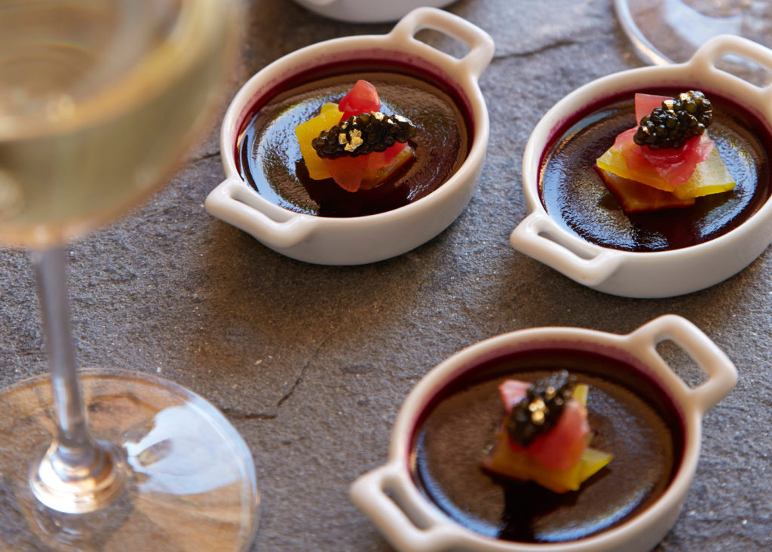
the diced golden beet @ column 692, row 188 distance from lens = 45 centimetres
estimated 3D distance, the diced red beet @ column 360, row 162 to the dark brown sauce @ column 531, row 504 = 12 centimetres
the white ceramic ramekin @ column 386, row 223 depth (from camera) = 44 centimetres
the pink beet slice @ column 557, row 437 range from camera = 39 centimetres
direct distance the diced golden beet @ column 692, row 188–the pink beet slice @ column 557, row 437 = 10 centimetres
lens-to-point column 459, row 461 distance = 40 centimetres
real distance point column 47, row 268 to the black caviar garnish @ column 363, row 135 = 13 centimetres
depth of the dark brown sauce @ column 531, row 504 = 39 centimetres
